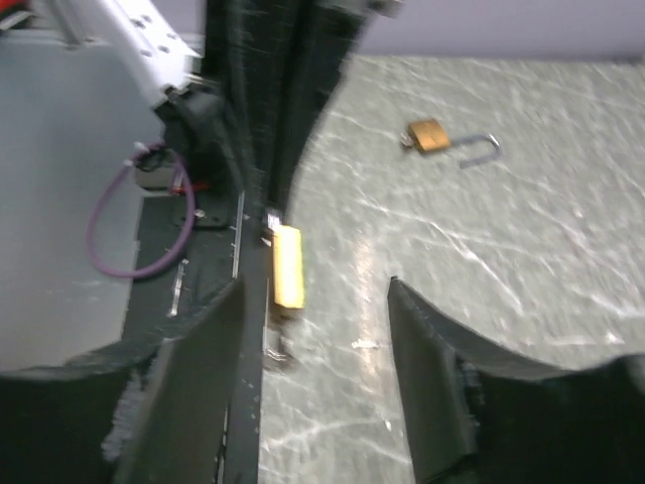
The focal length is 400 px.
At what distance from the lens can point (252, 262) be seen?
49.7 cm

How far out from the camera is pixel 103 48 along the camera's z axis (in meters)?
0.659

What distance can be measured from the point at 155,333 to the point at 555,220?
582 millimetres

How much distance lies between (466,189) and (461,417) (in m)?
0.541

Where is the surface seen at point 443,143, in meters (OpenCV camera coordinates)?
(0.169, -0.142, 0.586)

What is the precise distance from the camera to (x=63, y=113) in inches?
23.14

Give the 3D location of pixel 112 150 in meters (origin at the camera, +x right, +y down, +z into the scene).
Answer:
(-0.310, -0.127, 0.560)

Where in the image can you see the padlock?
[287,264]

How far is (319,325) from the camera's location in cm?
46.1

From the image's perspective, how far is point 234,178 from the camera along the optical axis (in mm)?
542

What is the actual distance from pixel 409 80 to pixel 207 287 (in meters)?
0.475

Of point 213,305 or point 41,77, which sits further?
point 41,77

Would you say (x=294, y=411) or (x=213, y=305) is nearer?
(x=213, y=305)

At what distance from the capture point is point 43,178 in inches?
20.91

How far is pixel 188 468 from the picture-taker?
0.295 ft

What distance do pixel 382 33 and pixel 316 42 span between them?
2.020 feet

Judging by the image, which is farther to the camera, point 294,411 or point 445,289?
point 445,289

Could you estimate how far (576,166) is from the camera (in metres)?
0.599
